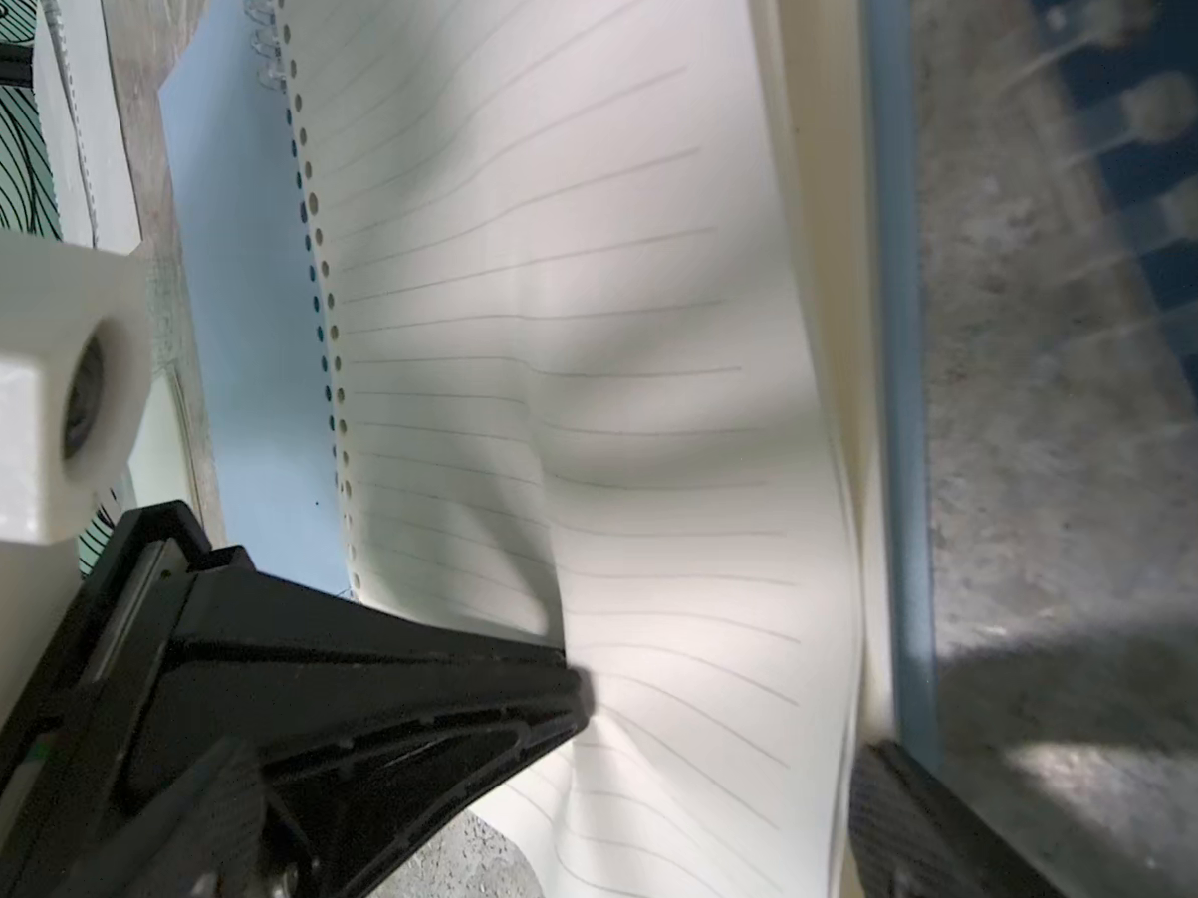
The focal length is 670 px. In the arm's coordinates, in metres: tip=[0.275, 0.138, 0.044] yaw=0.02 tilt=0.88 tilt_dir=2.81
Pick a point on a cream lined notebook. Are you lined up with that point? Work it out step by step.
Cream lined notebook: pixel (603, 374)
Where the gripper would land if it went straight down: (720, 665)
Offset right in the image ≈ -0.026 m
Offset up in the image ≈ 0.048 m
Image right, in the arm's axes = (cos(yaw), sin(yaw)) = (cos(0.02), sin(0.02)) = (1.000, 0.020)
Image up, in the arm's axes = (-sin(yaw), cos(yaw)) = (-0.020, 1.000)
Move = offset right * image right + offset up * image up = -0.026 * (1.000, 0.020) + 0.048 * (-0.020, 1.000) = (-0.027, 0.047) m
New position = tip + move = (0.275, 0.138) + (-0.027, 0.047) = (0.248, 0.185) m
Distance to move = sqrt((-0.027)^2 + 0.047^2) = 0.054 m
Lined up (within 0.02 m)? 0.054 >= 0.02, so no
